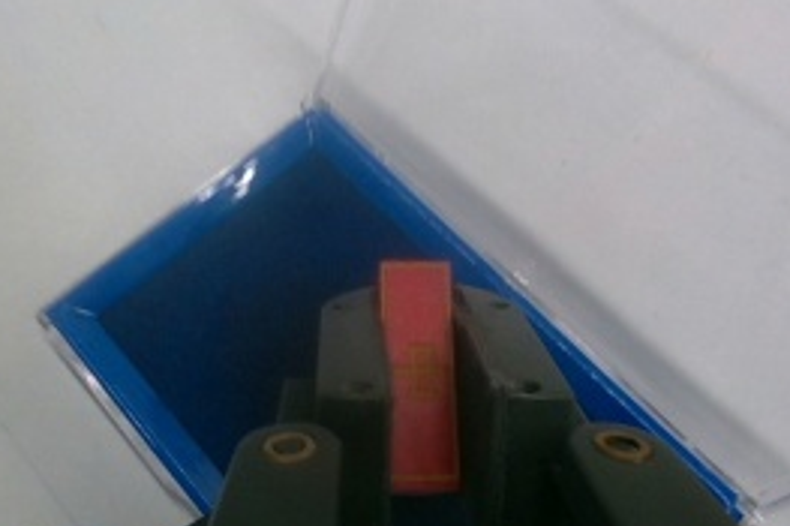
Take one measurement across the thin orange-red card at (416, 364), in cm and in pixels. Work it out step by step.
True size ≈ 3.6 cm
Endpoints: (413, 261), (421, 490)
Apparent size = √((421 − 413)² + (490 − 261)²) = 229 px
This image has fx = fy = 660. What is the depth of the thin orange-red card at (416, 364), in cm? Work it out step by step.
Distance from the camera = focal length × true size / apparent size = 660 × 3.6 / 229 = 10.4 cm
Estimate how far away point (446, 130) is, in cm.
18.1
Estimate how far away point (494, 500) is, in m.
0.077
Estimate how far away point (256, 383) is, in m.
0.141
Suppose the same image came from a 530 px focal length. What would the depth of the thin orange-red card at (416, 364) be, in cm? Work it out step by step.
Distance from the camera = focal length × true size / apparent size = 530 × 3.6 / 229 = 8.3 cm
